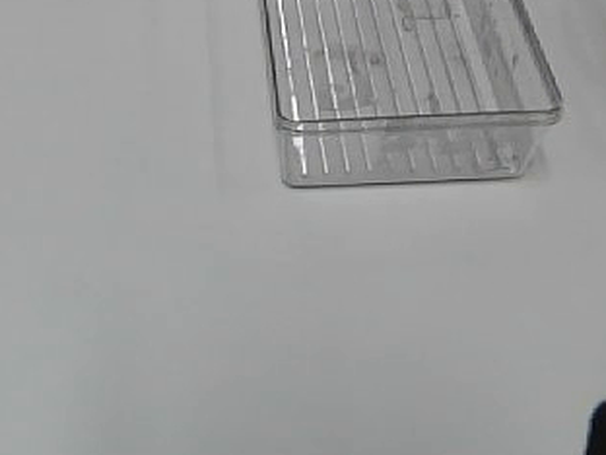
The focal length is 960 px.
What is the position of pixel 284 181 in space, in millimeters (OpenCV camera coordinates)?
(-9, -23, 484)

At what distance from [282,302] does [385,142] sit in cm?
9.6

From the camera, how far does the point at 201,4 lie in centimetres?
57.2

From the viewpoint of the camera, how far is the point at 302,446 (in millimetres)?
391

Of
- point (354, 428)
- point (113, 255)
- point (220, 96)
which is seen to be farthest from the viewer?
point (220, 96)

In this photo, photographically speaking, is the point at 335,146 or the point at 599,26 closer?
the point at 335,146

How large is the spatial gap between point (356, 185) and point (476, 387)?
12.2 centimetres

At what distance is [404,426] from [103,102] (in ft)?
0.786

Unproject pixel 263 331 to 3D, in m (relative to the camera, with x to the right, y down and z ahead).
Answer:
(-0.018, 0.046, 0.425)

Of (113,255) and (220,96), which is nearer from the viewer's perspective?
(113,255)

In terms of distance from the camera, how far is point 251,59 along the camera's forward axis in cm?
54.2

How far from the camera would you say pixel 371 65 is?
545 millimetres

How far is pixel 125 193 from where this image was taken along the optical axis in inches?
18.55

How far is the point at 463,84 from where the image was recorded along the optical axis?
1.765ft

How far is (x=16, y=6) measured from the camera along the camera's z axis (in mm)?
560

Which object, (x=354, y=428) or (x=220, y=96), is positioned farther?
(x=220, y=96)

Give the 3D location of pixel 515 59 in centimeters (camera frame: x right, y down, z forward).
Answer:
(10.8, -8.6, 50.9)

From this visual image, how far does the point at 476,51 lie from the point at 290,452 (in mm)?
272

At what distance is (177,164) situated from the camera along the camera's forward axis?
487 mm

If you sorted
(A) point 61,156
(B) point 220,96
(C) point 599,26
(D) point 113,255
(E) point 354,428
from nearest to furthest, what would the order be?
(E) point 354,428
(D) point 113,255
(A) point 61,156
(B) point 220,96
(C) point 599,26

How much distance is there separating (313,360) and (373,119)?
0.117 metres

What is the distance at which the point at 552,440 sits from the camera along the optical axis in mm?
402

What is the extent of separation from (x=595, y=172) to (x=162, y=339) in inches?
9.30
